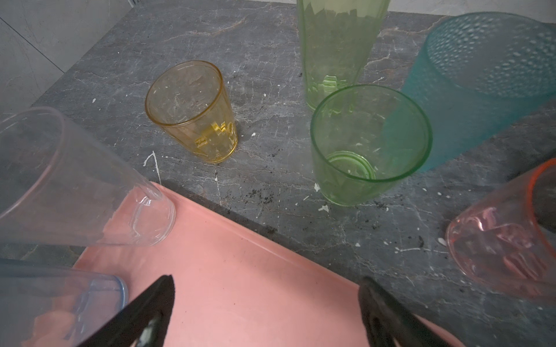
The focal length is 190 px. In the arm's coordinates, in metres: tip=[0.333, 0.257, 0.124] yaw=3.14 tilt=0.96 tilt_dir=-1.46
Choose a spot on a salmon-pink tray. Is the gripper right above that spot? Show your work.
Salmon-pink tray: at (255, 295)
Where the gripper would land: (281, 282)
Error right in the image ~ -0.026 m
Error up in the image ~ -0.010 m
Image right, in the arm's axes = (cos(yaw), sin(yaw)) = (cos(3.14), sin(3.14)) = (-1.000, 0.002)
Image up, in the arm's axes = (-sin(yaw), cos(yaw)) = (-0.002, -1.000)
Move = error right * image right + error up * image up = -0.026 * (-1.000, 0.002) + (-0.010) * (-0.002, -1.000) = (0.026, 0.010) m
Goal = tip + move = (0.333, 0.257) + (0.026, 0.010) = (0.359, 0.267) m
Length of the move = sqrt(0.026**2 + 0.010**2) = 0.028 m
Lined up (within 0.02 m)? 0.028 >= 0.02, so no
